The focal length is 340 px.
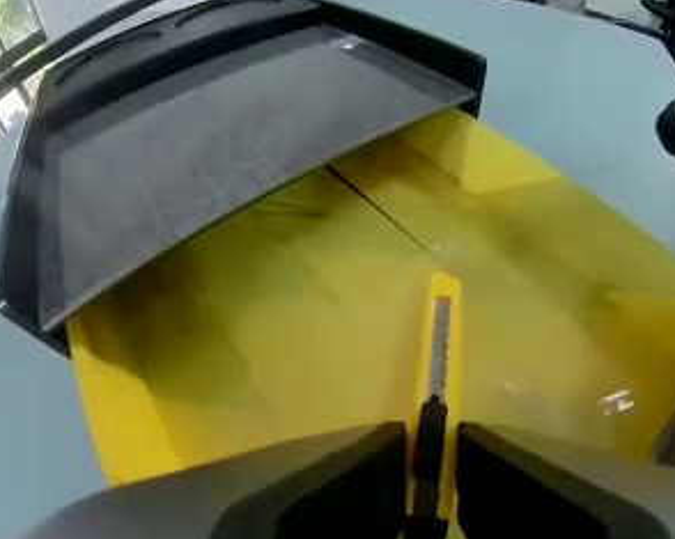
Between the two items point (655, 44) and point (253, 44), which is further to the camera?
point (655, 44)

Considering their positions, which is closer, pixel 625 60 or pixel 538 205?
pixel 538 205

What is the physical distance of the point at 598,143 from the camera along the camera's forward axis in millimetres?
205

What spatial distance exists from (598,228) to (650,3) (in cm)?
384.7

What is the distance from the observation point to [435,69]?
0.530 feet

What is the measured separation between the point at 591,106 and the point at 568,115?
0.128 feet

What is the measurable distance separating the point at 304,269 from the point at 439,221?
71mm

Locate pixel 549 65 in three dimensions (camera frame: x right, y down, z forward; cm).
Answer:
(21.6, -22.5, 29.1)

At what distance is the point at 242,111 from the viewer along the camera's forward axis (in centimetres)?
16.2

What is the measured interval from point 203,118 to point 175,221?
0.068 meters

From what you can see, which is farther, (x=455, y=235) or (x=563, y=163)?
(x=563, y=163)

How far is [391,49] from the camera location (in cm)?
18.2

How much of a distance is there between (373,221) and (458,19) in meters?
0.411

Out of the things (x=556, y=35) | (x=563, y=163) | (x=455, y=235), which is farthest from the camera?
(x=556, y=35)

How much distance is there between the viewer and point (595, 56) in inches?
12.11

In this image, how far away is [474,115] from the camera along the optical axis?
6.23 inches

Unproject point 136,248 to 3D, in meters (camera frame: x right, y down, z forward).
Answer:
(-0.070, -0.007, 0.119)

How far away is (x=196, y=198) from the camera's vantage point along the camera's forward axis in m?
0.130

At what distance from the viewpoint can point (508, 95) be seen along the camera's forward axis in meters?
0.255

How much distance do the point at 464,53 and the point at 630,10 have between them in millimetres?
4322

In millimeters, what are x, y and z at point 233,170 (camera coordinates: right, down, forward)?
(-42, -38, 136)

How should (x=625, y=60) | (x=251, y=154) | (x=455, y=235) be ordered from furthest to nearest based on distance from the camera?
(x=625, y=60), (x=455, y=235), (x=251, y=154)

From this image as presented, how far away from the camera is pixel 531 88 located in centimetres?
26.1
